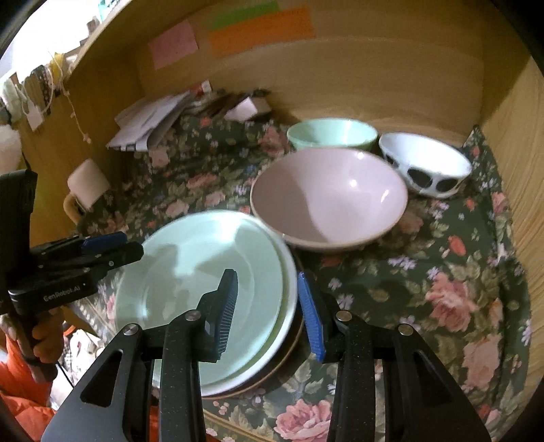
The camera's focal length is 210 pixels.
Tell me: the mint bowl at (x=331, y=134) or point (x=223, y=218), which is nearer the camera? point (x=223, y=218)
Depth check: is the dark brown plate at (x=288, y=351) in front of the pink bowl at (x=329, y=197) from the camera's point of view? yes
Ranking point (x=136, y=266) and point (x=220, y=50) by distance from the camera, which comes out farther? point (x=220, y=50)
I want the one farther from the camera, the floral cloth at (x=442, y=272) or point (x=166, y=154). point (x=166, y=154)
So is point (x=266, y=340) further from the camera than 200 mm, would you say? no
